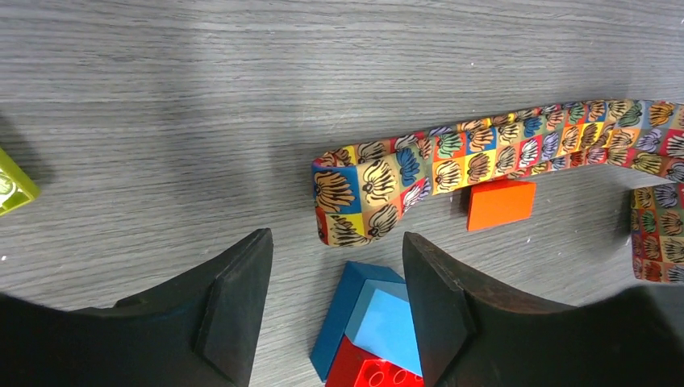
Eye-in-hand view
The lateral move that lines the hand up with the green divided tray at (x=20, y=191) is 10.0 cm left.
